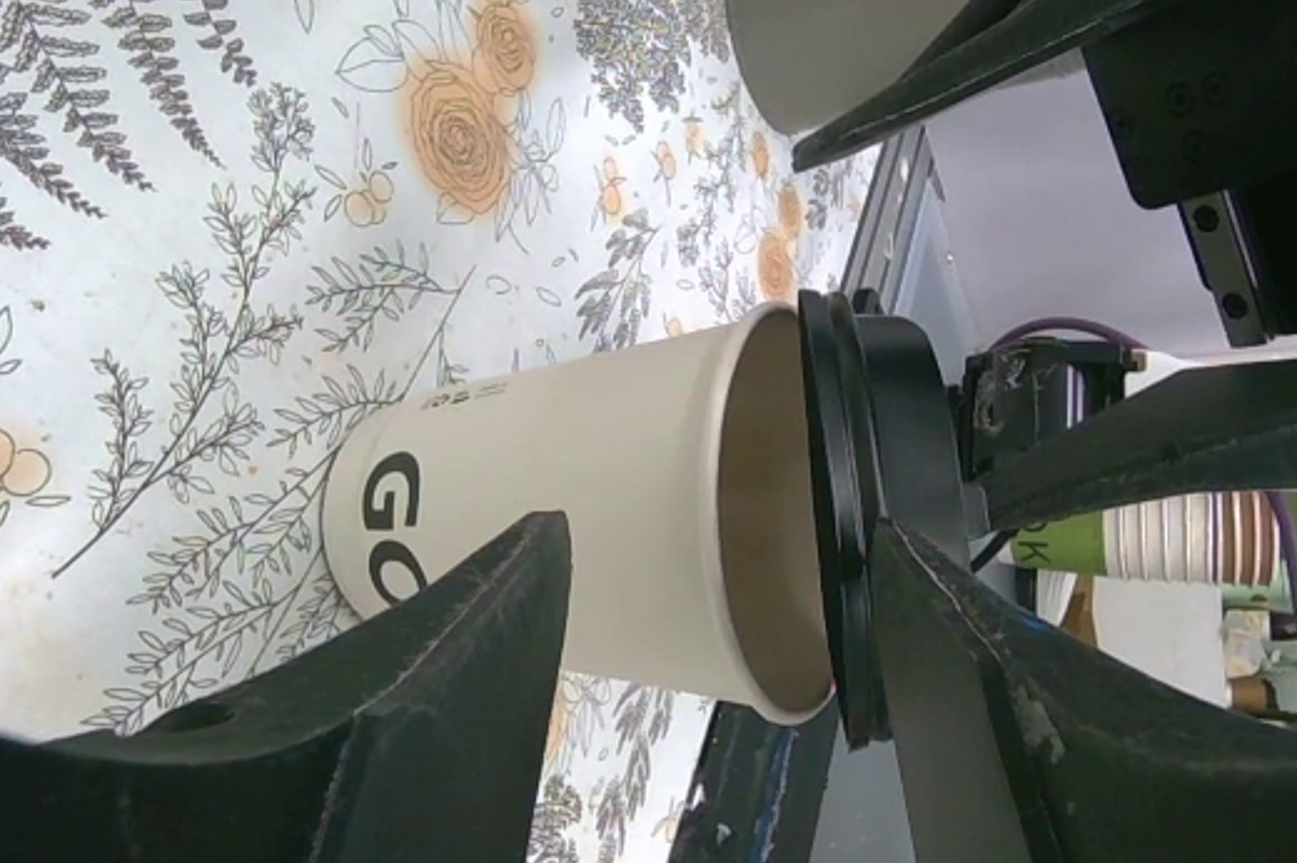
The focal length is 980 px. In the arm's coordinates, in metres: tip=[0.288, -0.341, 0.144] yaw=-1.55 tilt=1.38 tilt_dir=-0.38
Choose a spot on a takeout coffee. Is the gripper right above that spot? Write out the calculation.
Takeout coffee: at (612, 475)
Spot straight below the gripper: (195, 567)
Error right in the image ≈ 0.013 m
Error up in the image ≈ 0.015 m
Image right, in the arm's axes = (cos(yaw), sin(yaw)) = (cos(-1.55), sin(-1.55)) = (0.021, -1.000)
Image up, in the arm's axes = (-sin(yaw), cos(yaw)) = (1.000, 0.021)
Move = error right × image right + error up × image up = 0.013 × (0.021, -1.000) + 0.015 × (1.000, 0.021) = (0.015, -0.013) m
Goal = tip + move = (0.288, -0.341) + (0.015, -0.013) = (0.303, -0.354) m
Distance to move = √(0.015² + (-0.013)²) = 0.01985 m
Lined up (within 0.02 m)? 0.01985 < 0.02, so yes
